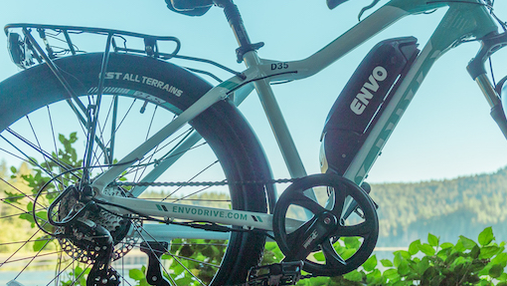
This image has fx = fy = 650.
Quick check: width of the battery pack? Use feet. That'd be about 0.3 feet.
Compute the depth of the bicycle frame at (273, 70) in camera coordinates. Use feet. About 4.3 feet from the camera.
